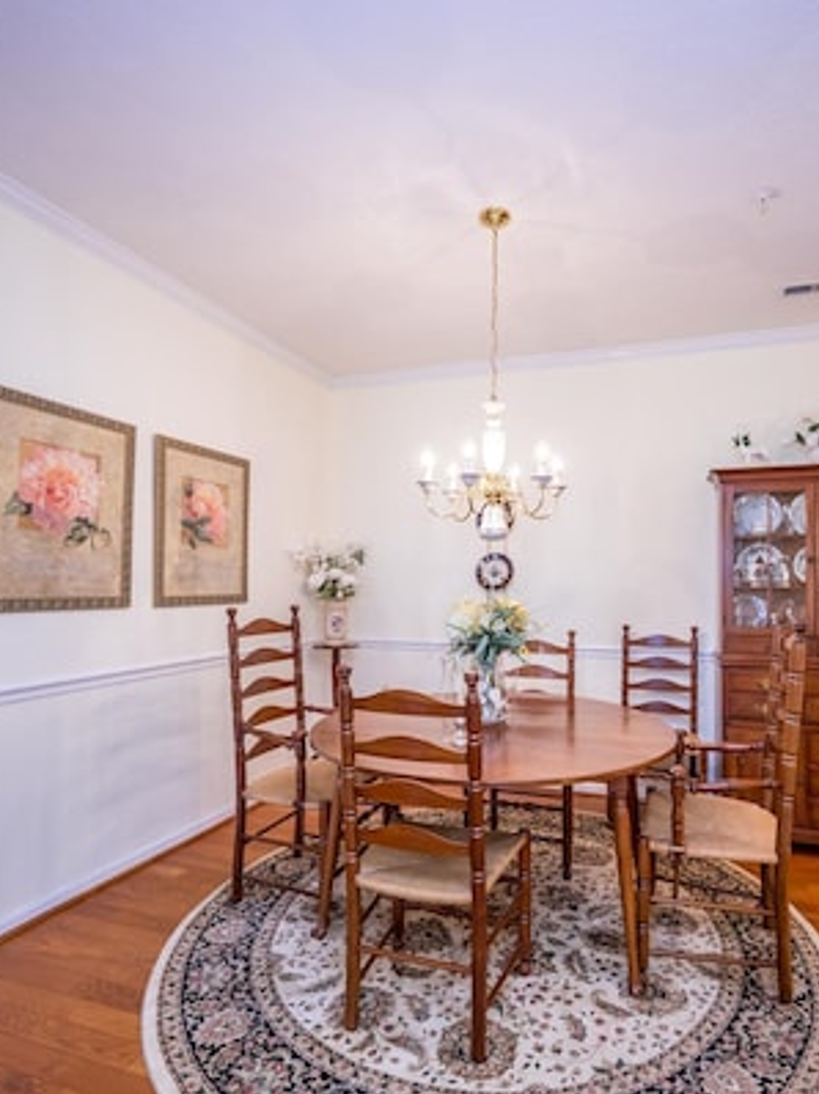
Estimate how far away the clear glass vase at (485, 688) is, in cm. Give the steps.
Edge pixels: (496, 661), (496, 725)
Real size ~ 24.5 cm
Size in pixels = 725 - 661 = 64 px
Focal length ~ 670 px
Distance = focal length * real size / size in pixels = 670 * 24.5 / 64 = 256.5 cm
